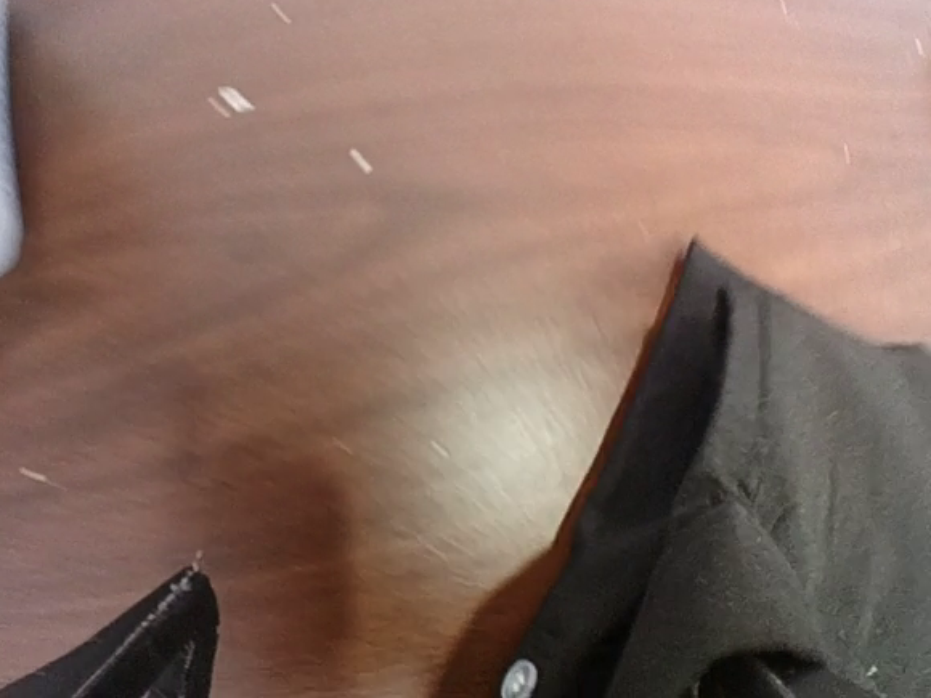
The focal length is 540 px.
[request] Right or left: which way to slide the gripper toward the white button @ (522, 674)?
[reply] Should be right.
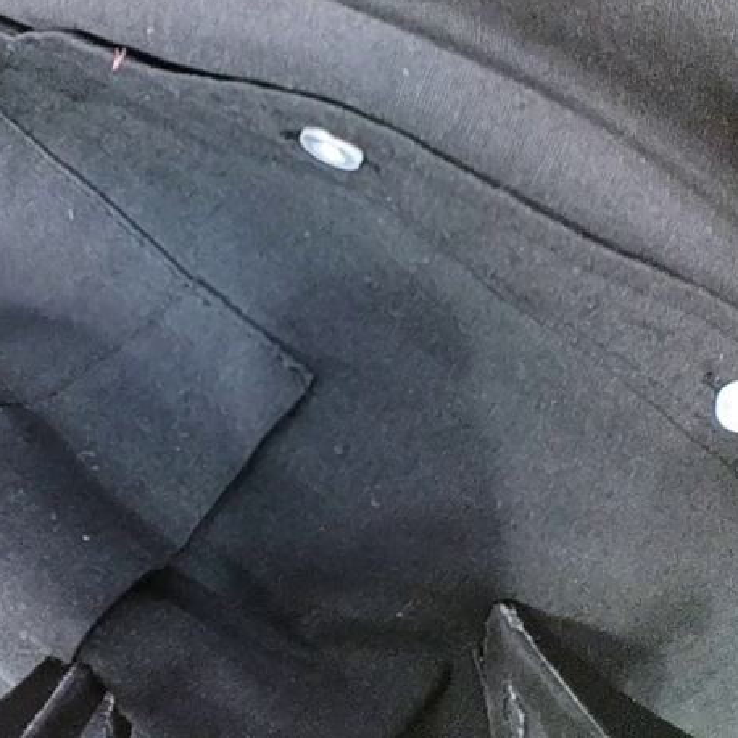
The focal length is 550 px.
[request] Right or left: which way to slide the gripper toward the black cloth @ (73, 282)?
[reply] Should be left.
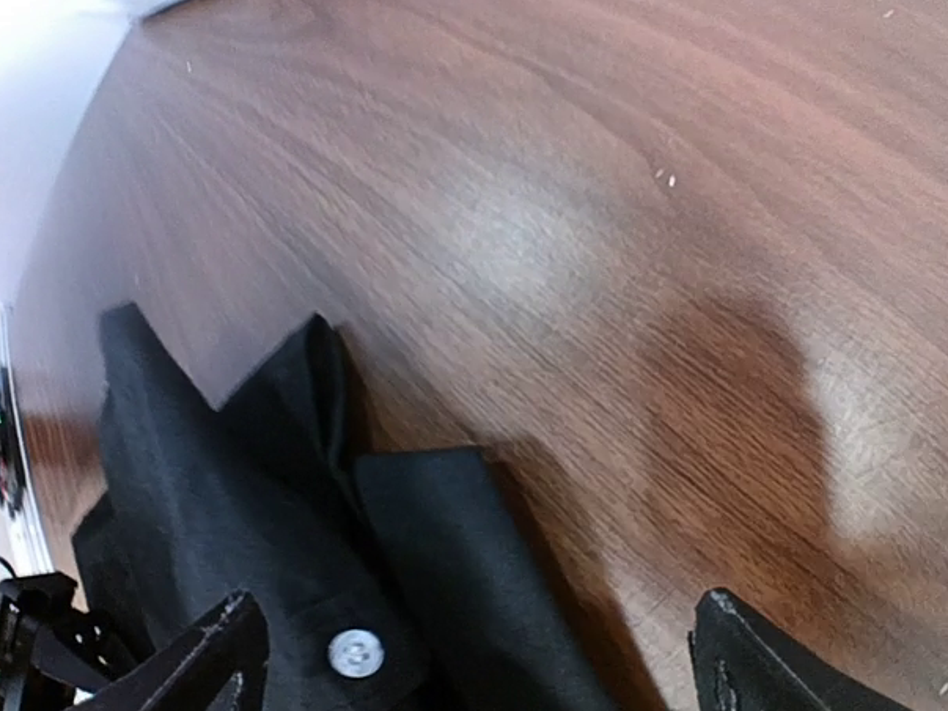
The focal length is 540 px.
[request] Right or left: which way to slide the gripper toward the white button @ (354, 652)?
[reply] Should be left.
